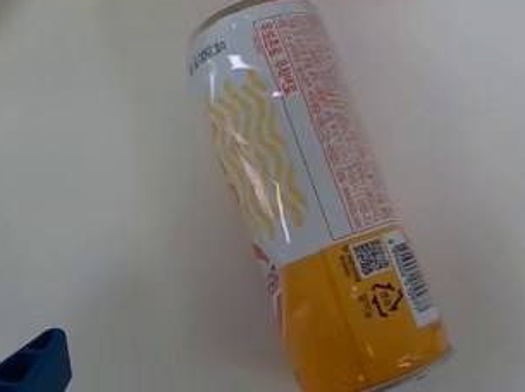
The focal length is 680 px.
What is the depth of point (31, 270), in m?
0.241
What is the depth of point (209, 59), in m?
0.227
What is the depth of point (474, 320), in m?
0.260
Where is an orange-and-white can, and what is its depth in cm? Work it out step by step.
Position in the image: (346, 294)
Edges: (239, 3), (384, 388)
Size in the image = sqrt((384 - 239)**2 + (388 - 3)**2) = 411 px
True size ~ 13.0 cm
Distance from the camera = focal length * true size / size in the image = 680 * 13.0 / 411 = 21.5 cm
